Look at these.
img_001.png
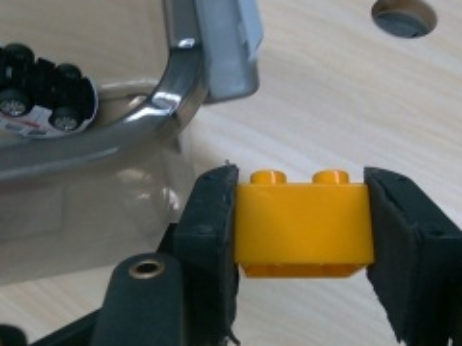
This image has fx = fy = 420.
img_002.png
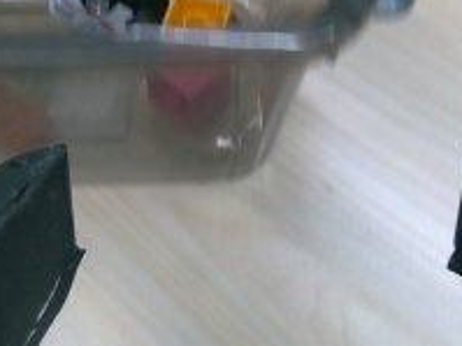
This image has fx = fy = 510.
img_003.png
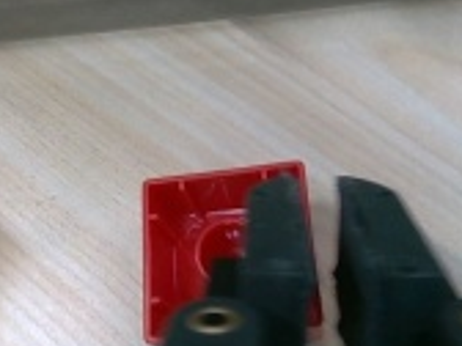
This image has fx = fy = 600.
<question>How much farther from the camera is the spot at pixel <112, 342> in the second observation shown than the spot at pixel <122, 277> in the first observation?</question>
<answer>155 millimetres</answer>
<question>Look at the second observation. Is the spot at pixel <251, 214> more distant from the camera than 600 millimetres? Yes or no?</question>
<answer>no</answer>
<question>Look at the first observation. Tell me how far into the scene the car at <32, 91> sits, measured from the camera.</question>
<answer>about 240 millimetres</answer>
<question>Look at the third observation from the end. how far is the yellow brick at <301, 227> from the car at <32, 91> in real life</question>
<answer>about 204 millimetres</answer>
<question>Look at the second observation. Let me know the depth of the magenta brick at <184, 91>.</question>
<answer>about 167 millimetres</answer>
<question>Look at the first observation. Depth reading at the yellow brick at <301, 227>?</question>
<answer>about 88 millimetres</answer>
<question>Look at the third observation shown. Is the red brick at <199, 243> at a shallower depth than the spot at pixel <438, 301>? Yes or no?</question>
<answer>no</answer>
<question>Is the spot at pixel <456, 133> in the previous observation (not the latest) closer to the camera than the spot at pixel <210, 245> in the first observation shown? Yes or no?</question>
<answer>no</answer>
